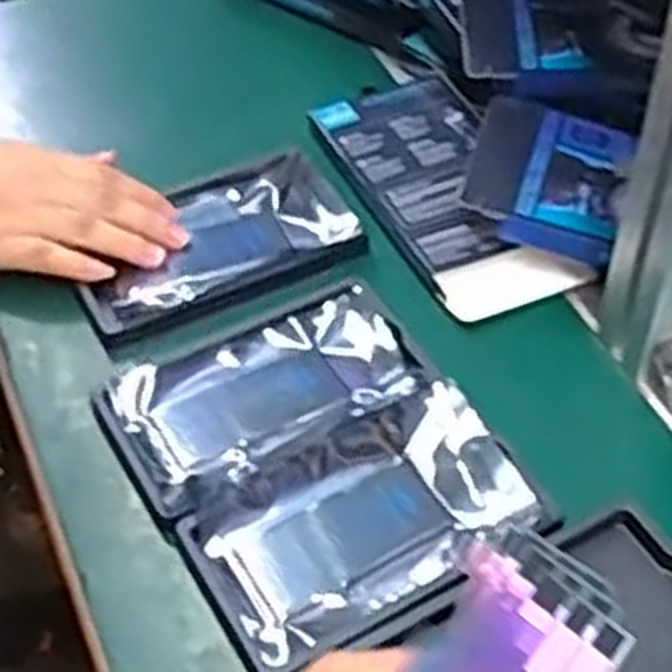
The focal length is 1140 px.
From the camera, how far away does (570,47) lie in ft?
2.177

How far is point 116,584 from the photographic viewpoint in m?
0.510

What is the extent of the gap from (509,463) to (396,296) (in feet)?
0.398

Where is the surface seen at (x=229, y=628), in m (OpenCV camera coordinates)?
(-0.046, 0.128, 0.497)

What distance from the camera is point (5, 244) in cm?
62.0

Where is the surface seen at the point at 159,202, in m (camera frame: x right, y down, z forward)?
(-0.101, -0.076, 0.659)

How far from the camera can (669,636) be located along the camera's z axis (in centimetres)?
48.5

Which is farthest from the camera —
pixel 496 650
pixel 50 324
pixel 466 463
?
pixel 50 324

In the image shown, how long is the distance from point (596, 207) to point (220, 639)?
303 millimetres

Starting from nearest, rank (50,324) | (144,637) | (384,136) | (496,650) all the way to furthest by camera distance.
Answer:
(496,650) → (144,637) → (50,324) → (384,136)

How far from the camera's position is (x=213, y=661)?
19.19 inches

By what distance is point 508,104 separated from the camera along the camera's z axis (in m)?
0.654

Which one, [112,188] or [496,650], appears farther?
[112,188]

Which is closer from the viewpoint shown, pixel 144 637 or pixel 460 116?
pixel 144 637

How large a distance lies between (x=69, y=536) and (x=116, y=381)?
8.6 cm

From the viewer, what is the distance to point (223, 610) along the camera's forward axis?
0.501 metres

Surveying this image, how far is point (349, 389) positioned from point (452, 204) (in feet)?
0.460

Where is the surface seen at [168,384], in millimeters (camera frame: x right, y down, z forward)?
(-84, 25, 579)

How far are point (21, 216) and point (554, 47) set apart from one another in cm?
31.7

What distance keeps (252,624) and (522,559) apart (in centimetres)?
14.7

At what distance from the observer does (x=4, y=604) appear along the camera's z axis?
1.237 metres

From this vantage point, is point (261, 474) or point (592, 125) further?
point (592, 125)

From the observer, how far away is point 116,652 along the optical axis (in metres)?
0.494
